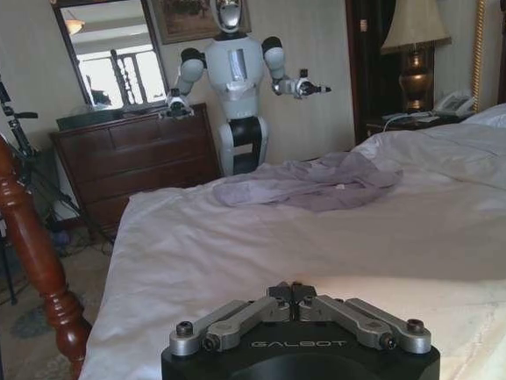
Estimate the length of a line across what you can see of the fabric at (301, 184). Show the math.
Real size ≈ 62.5 cm
Endpoints: (214, 193), (401, 174)
Size in the image = √((401 − 214)² + (193 − 174)²) = 188 px
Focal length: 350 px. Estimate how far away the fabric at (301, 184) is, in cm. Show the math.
Depth = focal length × real size / size in the image = 350 × 62.5 / 188 = 116.4 cm
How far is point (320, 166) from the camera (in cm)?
136.7
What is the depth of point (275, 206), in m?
1.09
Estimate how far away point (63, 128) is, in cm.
248.9
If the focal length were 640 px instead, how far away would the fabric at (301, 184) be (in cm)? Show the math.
Depth = focal length × real size / size in the image = 640 × 62.5 / 188 = 212.8 cm
